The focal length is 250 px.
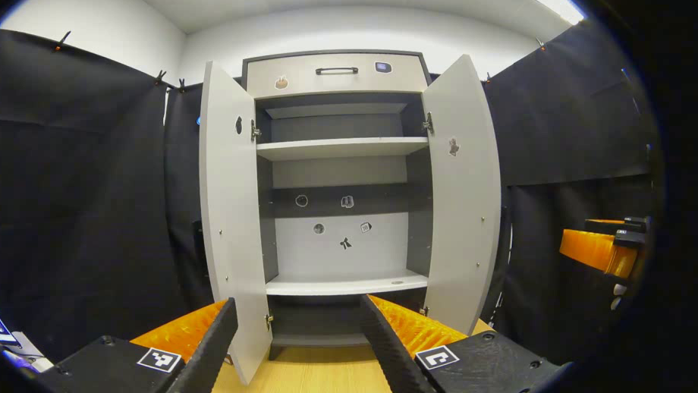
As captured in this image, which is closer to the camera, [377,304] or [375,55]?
[377,304]

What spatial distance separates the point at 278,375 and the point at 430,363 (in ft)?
2.34

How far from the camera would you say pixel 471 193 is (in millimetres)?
443

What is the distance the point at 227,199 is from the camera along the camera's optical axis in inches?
15.77

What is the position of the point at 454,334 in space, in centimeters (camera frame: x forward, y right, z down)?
(9.2, 5.5, 7.4)

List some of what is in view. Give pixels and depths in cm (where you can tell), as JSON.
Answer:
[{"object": "grey shoe cabinet", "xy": [343, 170], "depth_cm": 81.3}, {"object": "wooden floor", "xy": [305, 391]}, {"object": "top drawer", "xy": [337, 70], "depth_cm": 59.4}]

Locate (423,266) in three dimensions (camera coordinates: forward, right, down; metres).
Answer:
(0.687, 0.233, 0.237)

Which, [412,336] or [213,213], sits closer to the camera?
[412,336]

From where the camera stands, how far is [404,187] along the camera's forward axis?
839 mm

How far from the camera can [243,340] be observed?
0.39m

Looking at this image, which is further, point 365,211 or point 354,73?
point 365,211

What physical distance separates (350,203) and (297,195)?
0.594 ft

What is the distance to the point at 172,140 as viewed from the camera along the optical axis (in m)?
0.98

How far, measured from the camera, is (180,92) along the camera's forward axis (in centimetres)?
97.8

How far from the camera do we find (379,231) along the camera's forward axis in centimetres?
84.1

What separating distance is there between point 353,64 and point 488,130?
438 mm

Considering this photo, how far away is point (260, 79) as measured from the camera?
0.58 m

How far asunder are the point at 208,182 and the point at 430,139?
540 millimetres
